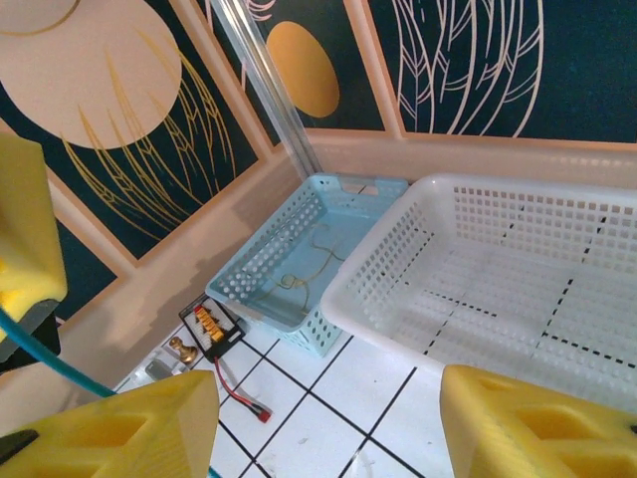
Of the two, the surface at (448,222) and the surface at (554,133), the one nearest the camera is the surface at (554,133).
Looking through the camera, the surface at (401,325) is about 507 millimeters away.
Looking through the camera, the surface at (353,379) is about 482 millimeters away.
